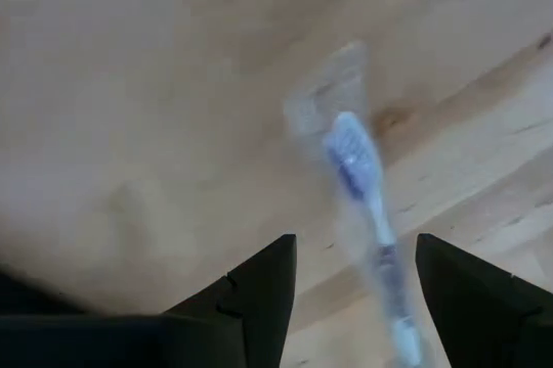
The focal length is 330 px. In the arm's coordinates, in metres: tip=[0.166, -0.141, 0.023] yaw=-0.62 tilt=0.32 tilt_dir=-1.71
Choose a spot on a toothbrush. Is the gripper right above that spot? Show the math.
Toothbrush: pixel (368, 204)
Going straight down, the gripper lands at: (337, 189)
Error right in the picture ~ 0.013 m
Error up in the picture ~ -0.009 m
Picture right, in the arm's axes = (cos(yaw), sin(yaw)) = (cos(-0.62), sin(-0.62)) = (0.814, -0.581)
Picture up, in the arm's axes = (-sin(yaw), cos(yaw)) = (0.581, 0.814)
Move = error right * picture right + error up * picture up = 0.013 * (0.814, -0.581) + (-0.009) * (0.581, 0.814) = (0.005, -0.015) m
New position = tip + move = (0.166, -0.141) + (0.005, -0.015) = (0.171, -0.156) m
Length of the move = sqrt(0.005**2 + (-0.015)**2) = 0.016 m
Lined up (within 0.02 m)? 0.016 < 0.02, so yes
